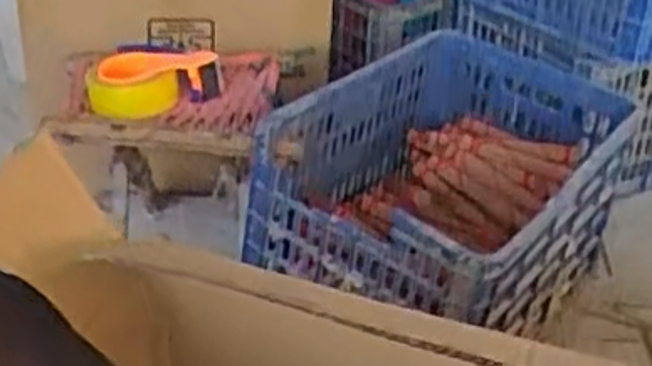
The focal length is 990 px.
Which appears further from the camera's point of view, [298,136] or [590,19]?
[590,19]

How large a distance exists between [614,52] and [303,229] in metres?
0.535

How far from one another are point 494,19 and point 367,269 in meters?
0.580

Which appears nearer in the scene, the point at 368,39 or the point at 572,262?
the point at 572,262

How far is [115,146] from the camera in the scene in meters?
1.265

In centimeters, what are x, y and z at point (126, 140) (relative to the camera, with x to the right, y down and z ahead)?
(-24.9, -5.4, 124.7)

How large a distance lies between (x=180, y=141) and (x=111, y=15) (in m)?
0.305

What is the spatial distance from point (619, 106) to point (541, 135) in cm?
13.6

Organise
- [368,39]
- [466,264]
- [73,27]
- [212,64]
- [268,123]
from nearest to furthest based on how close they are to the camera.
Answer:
[466,264] → [268,123] → [212,64] → [73,27] → [368,39]

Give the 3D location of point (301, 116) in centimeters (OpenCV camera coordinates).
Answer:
(-2.9, -7.9, 118.1)

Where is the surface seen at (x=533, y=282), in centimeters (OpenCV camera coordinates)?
(25.3, 12.2, 120.1)

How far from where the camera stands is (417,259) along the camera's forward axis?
1.065 metres

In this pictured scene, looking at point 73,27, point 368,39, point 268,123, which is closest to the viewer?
point 268,123

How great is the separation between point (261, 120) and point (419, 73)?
0.332 metres

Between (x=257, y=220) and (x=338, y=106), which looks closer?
(x=257, y=220)

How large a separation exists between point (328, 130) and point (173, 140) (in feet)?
0.744

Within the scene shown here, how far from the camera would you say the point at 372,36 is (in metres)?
1.682

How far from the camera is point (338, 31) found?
1.722m

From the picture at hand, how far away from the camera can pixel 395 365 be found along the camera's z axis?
0.608m

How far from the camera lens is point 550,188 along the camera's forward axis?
1.269 meters

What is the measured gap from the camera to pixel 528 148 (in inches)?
52.83

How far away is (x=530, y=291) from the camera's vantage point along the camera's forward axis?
1210 mm

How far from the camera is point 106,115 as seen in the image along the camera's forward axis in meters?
1.254
